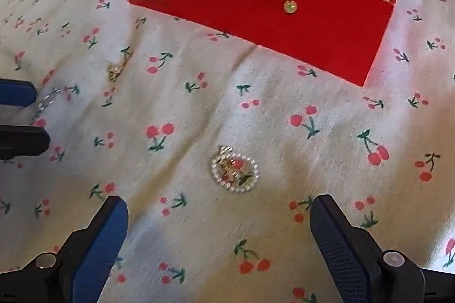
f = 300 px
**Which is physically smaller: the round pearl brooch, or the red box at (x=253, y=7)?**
the round pearl brooch

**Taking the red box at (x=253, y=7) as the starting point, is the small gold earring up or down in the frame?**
down

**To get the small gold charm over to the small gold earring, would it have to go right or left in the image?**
left

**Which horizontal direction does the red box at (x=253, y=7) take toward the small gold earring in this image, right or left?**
left

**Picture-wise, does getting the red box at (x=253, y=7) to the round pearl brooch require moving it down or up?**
down

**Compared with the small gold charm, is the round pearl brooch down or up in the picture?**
down

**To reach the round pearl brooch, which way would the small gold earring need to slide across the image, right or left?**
right

